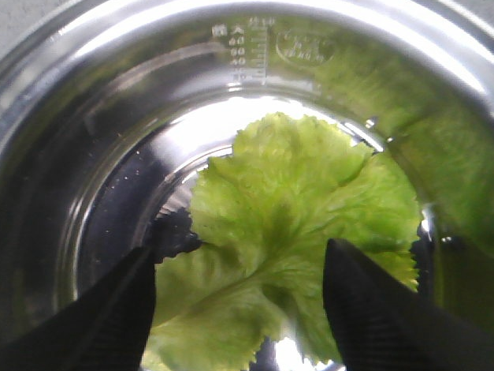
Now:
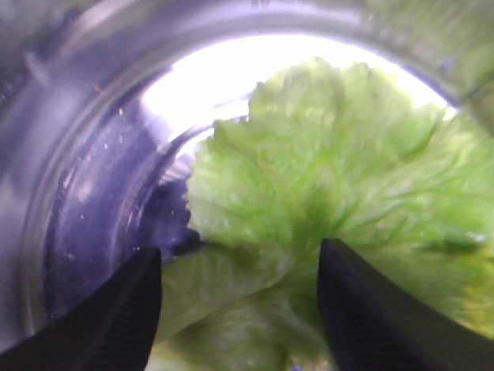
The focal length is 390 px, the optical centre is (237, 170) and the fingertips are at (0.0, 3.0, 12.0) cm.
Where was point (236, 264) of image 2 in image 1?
[223, 259]
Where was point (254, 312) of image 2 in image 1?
[236, 297]
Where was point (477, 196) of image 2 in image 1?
[390, 210]
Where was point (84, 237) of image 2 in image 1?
[108, 247]
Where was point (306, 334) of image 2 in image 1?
[273, 312]
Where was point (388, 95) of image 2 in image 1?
[330, 140]
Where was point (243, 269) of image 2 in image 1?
[228, 262]
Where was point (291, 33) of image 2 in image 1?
[263, 97]
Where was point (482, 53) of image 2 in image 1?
[397, 113]
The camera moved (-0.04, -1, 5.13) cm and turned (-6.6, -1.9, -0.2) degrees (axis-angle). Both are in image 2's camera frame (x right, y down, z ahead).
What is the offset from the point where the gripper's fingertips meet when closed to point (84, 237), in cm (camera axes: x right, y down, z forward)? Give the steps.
Match in image 1: (108, 247)
Lens distortion: small
Corrected for the turn = (108, 247) rotated by (6.6, 1.9, 0.2) degrees = (124, 200)
Shift in x = 124 - 84 = 40 px
Pixels from centre = 124 - 237 = -113 px
Depth = (focal length × move right - pixels from centre × move ahead) / shift = (390 × (-0.04) - (-113) × 5.13) / 40 = (-15.6 - (-579.69)) / 40 = 564.09 / 40 = 14.1 cm
Right of the camera = (x - centre x) × depth / focal length = (84 - 237) × 14.1 / 390 = -5.5 cm
Down from the camera = (y - centre y) × depth / focal length = (237 - 170) × 14.1 / 390 = 2.4 cm
Offset = (right, down, depth) - fingertips = (-5.5, 2.4, 14.1) - (0.0, 3.0, 12.0) = (-5.5, -0.6, 2.1) cm
Between the fingers? no
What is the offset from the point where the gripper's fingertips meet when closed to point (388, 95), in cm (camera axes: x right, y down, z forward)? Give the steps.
Match in image 1: (330, 140)
Lens distortion: small
Corrected for the turn = (330, 140) rotated by (6.6, 1.9, 0.2) degrees = (346, 94)
Shift in x = 346 - 388 = -42 px
Pixels from centre = 346 - 237 = 109 px
Depth = (focal length × move right - pixels from centre × move ahead) / shift = (390 × (-0.04) - 109 × 5.13) / (-42) = (-15.6 - 559.17) / (-42) = -574.77 / (-42) = 13.7 cm
Right of the camera = (x - centre x) × depth / focal length = (388 - 237) × 13.7 / 390 = 5.3 cm
Down from the camera = (y - centre y) × depth / focal length = (95 - 170) × 13.7 / 390 = -2.6 cm
Offset = (right, down, depth) - fingertips = (5.3, -2.6, 13.7) - (0.0, 3.0, 12.0) = (5.3, -5.6, 1.7) cm
Between the fingers? no
